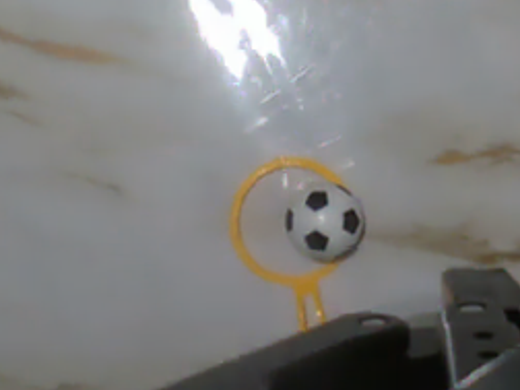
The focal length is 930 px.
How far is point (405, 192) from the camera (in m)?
0.445
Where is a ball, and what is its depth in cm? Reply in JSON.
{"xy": [327, 215], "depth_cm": 41.2}
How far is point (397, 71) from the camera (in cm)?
44.8
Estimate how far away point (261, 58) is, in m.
0.449
